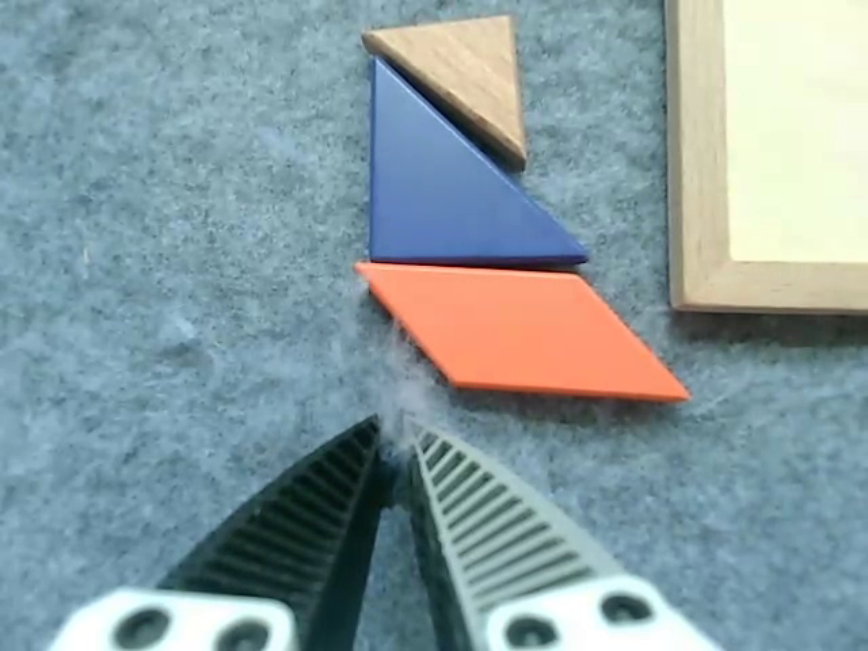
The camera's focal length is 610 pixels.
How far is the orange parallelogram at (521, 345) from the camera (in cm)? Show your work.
True size ≈ 2.5 cm
Opposite edges: (518, 391), (526, 272)
Size in the image = √((526 - 518)² + (391 - 272)²) = 119 px
Depth = focal length × true size / size in the image = 610 × 2.5 / 119 = 12.8 cm
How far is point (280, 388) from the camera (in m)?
0.14
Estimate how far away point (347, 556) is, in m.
0.10
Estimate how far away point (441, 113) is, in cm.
13.6
